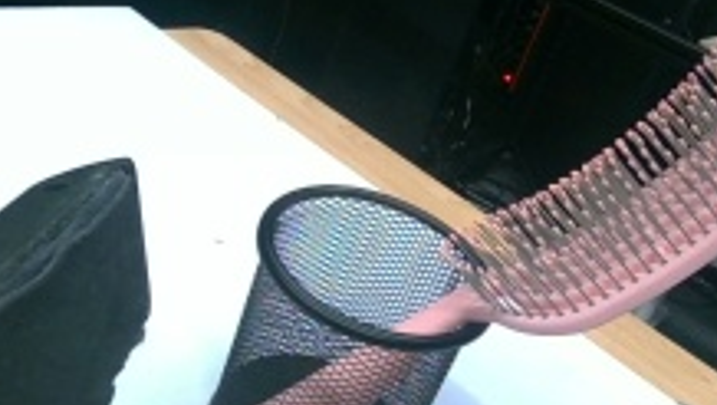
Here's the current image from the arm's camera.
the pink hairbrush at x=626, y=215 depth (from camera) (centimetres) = 21.4
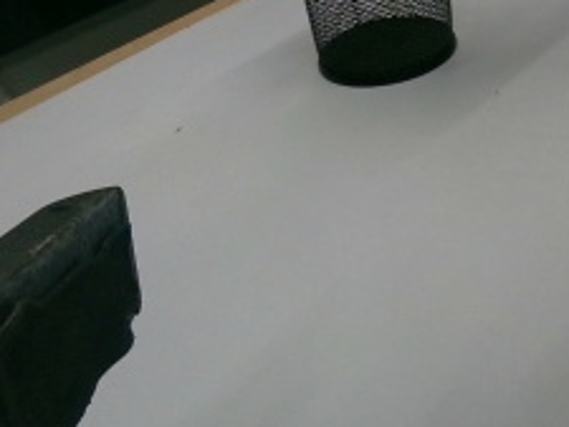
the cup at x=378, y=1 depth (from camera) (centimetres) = 29.1
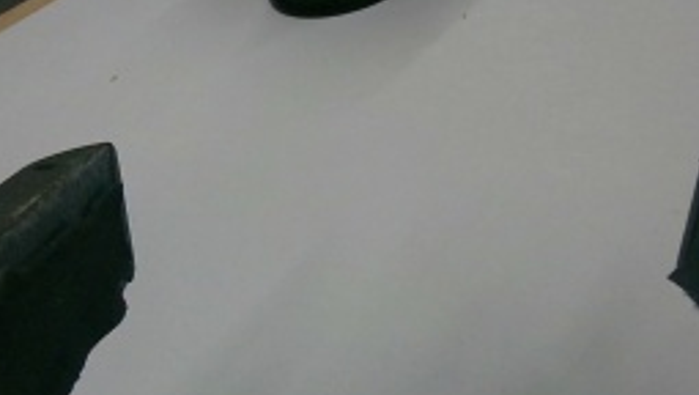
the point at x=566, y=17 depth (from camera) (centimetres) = 24.7
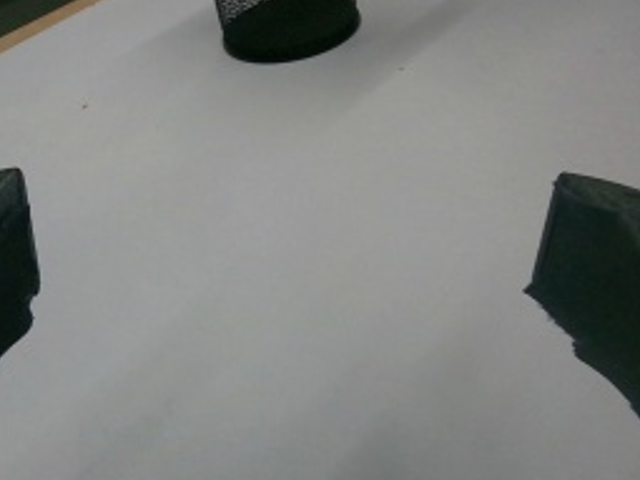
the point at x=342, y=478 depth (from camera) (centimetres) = 14.0
